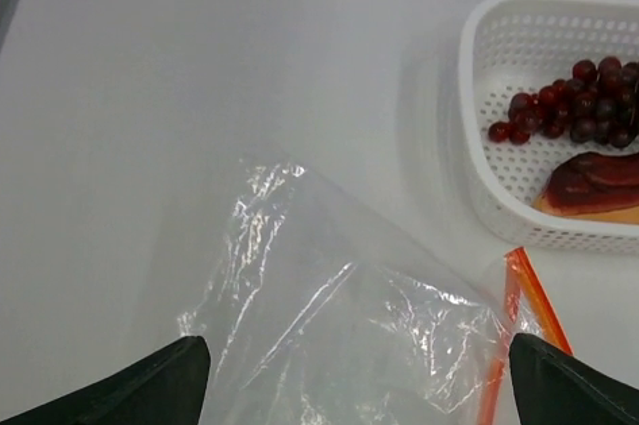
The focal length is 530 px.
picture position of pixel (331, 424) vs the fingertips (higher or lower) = lower
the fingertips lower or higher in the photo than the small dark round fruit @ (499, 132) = lower
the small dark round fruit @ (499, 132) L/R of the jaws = right
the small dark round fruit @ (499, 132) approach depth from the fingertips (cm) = 34.3
